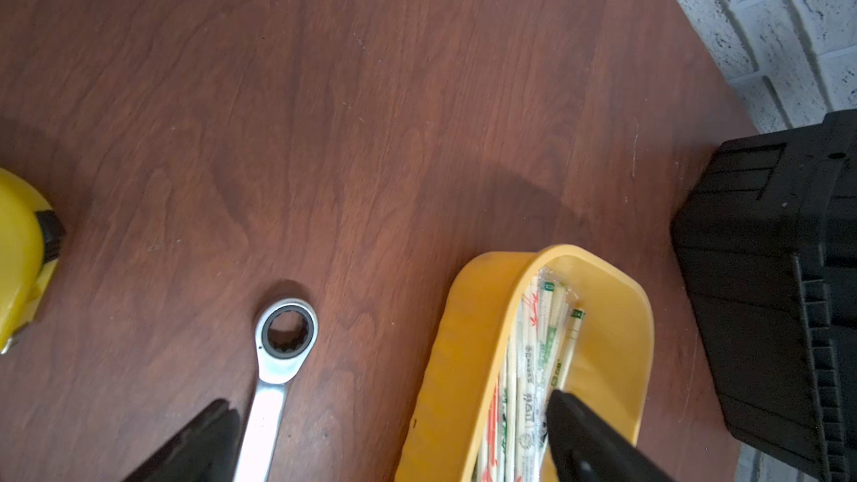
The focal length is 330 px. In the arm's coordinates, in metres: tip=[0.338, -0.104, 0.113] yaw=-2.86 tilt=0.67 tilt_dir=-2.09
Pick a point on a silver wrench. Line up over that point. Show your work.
Silver wrench: pixel (281, 360)
Where the gripper would land: (313, 314)
Gap right in the picture ≈ -0.016 m
Gap up in the picture ≈ -0.019 m
Picture right, in the arm's axes = (cos(yaw), sin(yaw)) = (cos(-2.86), sin(-2.86)) = (-0.961, -0.278)
Picture up, in the arm's axes = (-sin(yaw), cos(yaw)) = (0.278, -0.961)
Move = gap right · picture right + gap up · picture up = -0.016 · (-0.961, -0.278) + (-0.019) · (0.278, -0.961) = (0.010, 0.023) m
Target = tip + move = (0.338, -0.104) + (0.010, 0.023) = (0.348, -0.081) m
Length of the move = √(0.010² + 0.023²) = 0.025 m
Lined up before the move (within 0.02 m)? 0.025 ≥ 0.02, so no
